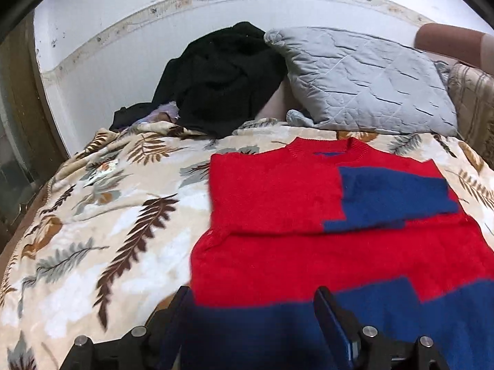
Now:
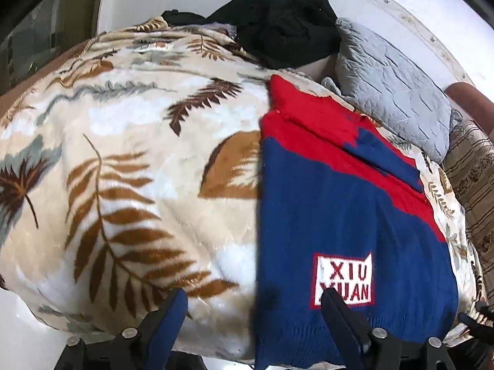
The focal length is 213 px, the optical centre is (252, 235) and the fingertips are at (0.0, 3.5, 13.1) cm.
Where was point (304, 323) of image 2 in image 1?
out of view
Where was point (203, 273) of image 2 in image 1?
out of view
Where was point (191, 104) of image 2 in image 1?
[115, 270]
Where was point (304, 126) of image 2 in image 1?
[254, 233]
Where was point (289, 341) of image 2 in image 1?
out of view
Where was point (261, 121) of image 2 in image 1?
[191, 261]
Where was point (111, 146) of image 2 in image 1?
[62, 353]
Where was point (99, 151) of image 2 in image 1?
[57, 359]
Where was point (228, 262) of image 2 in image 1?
out of view
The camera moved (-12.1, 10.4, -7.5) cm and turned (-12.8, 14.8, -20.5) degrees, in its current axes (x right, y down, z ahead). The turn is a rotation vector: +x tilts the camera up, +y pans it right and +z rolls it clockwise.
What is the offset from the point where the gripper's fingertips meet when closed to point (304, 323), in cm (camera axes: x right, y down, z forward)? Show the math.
Match in image 1: out of view, so can't triangulate
Depth by eye ≈ 14.9 cm
Right of the camera ≈ 4.0 cm
Down from the camera ≈ 6.8 cm
Offset = (right, down, depth) - fingertips = (4.0, 6.8, 14.9) - (0.0, 3.5, 13.1) = (4.0, 3.3, 1.8) cm
Between the fingers? no
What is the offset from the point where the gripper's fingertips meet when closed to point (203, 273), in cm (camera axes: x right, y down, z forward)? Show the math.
Match in image 1: out of view, so can't triangulate
Depth by eye ≈ 14.3 cm
Right of the camera ≈ -3.4 cm
Down from the camera ≈ 2.7 cm
Offset = (right, down, depth) - fingertips = (-3.4, 2.7, 14.3) - (0.0, 3.5, 13.1) = (-3.4, -0.8, 1.2) cm
Between the fingers? maybe
